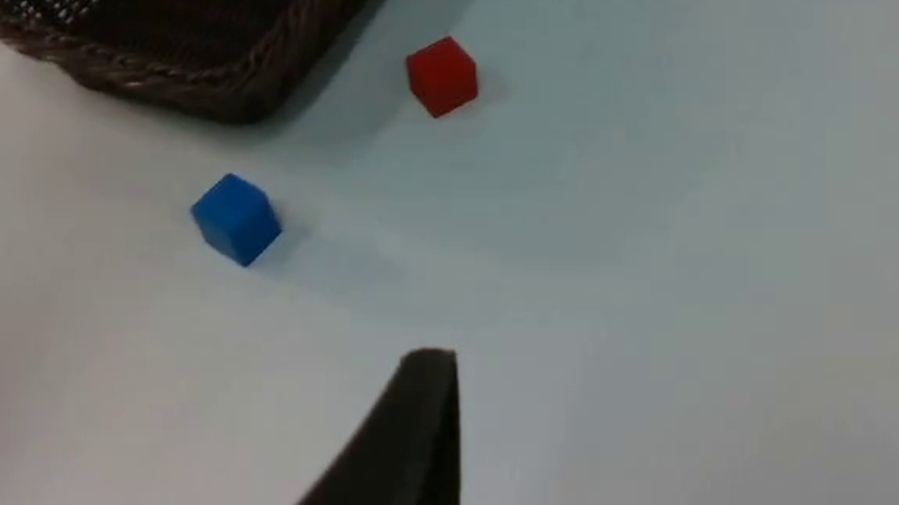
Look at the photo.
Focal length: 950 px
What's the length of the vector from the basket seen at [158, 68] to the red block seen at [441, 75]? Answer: Approximately 0.144 m.
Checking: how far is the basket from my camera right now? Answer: 0.481 m from the camera.
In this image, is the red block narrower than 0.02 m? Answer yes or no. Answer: No.
